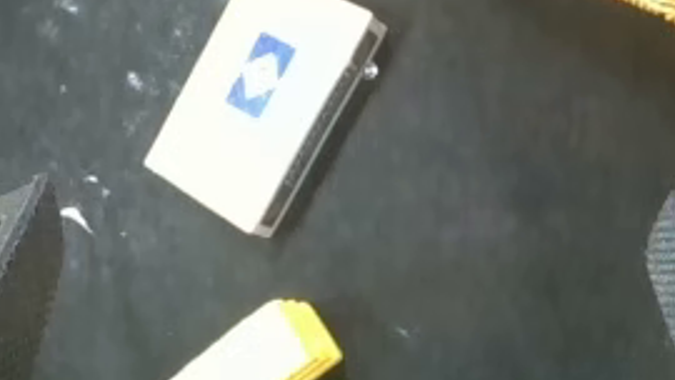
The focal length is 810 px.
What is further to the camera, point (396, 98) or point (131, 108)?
point (131, 108)

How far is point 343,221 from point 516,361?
0.09 meters

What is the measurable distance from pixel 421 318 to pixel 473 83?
0.09 metres

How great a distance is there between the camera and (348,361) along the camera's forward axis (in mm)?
313

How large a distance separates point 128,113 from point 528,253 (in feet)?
0.63

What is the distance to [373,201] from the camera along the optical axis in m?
0.32

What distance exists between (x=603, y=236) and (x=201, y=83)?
17.1cm

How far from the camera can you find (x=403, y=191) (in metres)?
0.32

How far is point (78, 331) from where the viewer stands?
365mm

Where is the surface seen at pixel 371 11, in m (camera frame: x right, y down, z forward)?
(0.013, -0.072, 0.339)

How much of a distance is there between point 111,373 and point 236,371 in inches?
3.41

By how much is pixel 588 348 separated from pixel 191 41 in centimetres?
21.5

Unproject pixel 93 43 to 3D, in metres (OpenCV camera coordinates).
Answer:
(-0.118, -0.070, 0.392)

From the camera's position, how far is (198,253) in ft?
1.14

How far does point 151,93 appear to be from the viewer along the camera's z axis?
373 millimetres

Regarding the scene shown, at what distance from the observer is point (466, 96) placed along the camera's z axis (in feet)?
1.04

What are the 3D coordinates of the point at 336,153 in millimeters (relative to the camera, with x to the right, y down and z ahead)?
(-1, -14, 332)

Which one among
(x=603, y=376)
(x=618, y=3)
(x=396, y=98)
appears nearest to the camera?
(x=603, y=376)

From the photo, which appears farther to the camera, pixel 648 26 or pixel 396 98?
pixel 396 98

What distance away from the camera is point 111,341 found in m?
0.36

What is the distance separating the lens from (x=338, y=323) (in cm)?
31.7

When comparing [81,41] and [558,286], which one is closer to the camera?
[558,286]

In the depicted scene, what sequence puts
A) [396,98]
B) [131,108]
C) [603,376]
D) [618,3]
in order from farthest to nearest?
[131,108]
[396,98]
[618,3]
[603,376]
